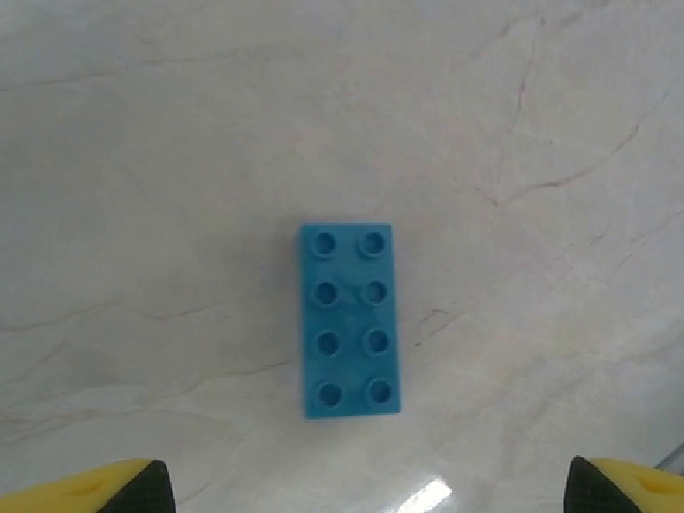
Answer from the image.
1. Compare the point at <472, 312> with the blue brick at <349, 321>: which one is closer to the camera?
the blue brick at <349, 321>
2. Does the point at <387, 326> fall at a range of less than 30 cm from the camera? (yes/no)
yes
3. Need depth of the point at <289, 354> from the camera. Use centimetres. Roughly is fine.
19 cm
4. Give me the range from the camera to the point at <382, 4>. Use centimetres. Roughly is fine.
22 cm
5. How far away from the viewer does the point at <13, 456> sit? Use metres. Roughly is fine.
0.18 m
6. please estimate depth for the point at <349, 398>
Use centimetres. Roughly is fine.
17 cm
